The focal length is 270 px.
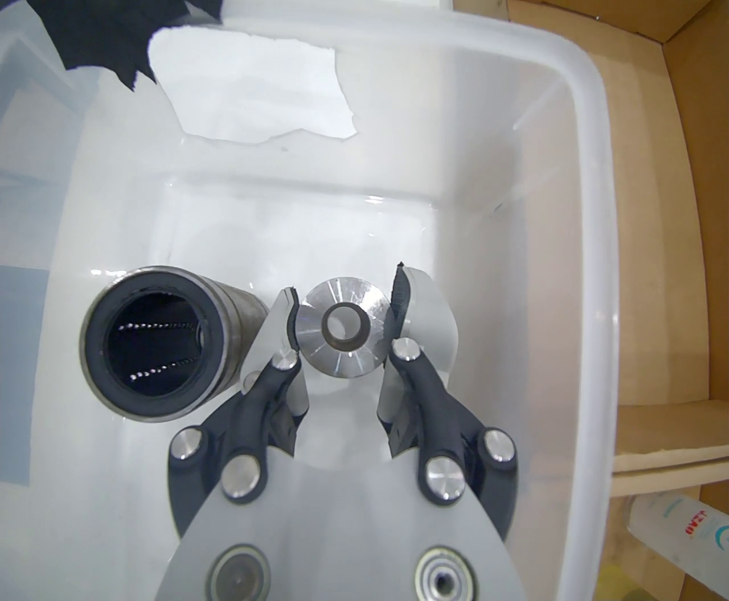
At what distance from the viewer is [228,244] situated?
162 millimetres

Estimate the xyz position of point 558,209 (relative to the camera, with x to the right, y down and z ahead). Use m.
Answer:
(0.063, -0.025, 0.082)

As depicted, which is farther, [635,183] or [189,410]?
[635,183]

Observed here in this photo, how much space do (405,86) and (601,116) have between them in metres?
0.063

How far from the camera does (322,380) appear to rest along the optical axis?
0.517 ft

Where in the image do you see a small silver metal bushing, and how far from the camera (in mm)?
[319,353], 107 mm

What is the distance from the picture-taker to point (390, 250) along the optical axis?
0.167 meters

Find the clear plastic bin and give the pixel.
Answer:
(586, 239)

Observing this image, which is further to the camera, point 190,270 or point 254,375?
point 190,270

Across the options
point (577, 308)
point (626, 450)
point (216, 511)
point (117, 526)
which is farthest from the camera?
point (117, 526)

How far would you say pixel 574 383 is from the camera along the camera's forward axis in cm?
7.0

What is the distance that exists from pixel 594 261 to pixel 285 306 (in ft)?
0.339

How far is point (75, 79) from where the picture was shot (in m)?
0.093

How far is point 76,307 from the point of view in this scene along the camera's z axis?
0.122m

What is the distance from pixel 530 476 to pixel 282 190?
178 millimetres

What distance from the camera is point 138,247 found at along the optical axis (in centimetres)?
15.3

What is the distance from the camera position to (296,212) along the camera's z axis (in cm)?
16.6

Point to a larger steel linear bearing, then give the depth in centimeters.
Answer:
(154, 348), 10.3 centimeters

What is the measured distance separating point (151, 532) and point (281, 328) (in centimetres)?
15.7

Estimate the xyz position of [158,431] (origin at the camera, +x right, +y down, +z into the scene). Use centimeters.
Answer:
(-11.2, 8.0, 14.8)
